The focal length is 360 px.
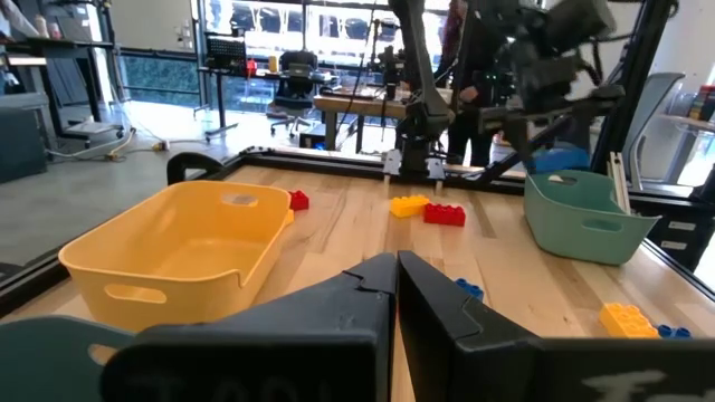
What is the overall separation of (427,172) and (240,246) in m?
0.43

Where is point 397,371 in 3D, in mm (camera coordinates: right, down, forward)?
(29, 137, 297)

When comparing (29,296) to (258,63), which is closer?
(29,296)

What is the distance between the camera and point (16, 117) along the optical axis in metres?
2.60

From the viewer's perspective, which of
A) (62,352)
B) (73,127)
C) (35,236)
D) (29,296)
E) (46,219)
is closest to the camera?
(62,352)

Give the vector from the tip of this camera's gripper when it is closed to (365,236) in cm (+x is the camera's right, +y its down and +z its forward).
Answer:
(-0.4, 2.6, 40.9)

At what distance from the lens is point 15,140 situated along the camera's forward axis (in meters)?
2.61

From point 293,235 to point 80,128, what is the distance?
393.4 centimetres

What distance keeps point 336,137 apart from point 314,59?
2.06 meters

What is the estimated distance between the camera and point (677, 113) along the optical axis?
133.90 inches

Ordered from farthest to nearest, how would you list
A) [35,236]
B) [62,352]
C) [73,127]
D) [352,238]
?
1. [73,127]
2. [35,236]
3. [352,238]
4. [62,352]

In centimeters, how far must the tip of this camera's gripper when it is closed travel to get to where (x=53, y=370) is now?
23.8

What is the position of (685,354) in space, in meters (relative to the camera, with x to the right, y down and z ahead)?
(0.031, 0.014, 0.035)

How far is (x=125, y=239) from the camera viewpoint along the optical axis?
347mm

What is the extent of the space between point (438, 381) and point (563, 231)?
492mm

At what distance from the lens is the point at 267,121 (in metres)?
4.61

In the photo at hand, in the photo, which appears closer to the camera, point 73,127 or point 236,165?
point 236,165

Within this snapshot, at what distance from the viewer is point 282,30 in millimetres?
4139

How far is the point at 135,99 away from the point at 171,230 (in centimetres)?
533.8

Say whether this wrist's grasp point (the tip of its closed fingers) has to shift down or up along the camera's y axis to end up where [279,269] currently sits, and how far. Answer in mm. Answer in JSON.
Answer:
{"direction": "down", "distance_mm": 57}

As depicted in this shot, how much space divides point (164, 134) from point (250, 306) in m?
4.03

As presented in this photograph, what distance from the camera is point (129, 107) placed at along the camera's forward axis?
4.57 meters

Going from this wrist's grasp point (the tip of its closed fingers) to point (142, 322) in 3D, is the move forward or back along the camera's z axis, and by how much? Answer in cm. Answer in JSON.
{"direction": "forward", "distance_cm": 17.4}

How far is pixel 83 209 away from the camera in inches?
90.41

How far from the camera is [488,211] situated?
25.20 inches

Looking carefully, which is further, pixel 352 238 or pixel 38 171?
pixel 38 171

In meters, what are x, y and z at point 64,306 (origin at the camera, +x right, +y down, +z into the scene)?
(-0.278, 0.096, 0.335)
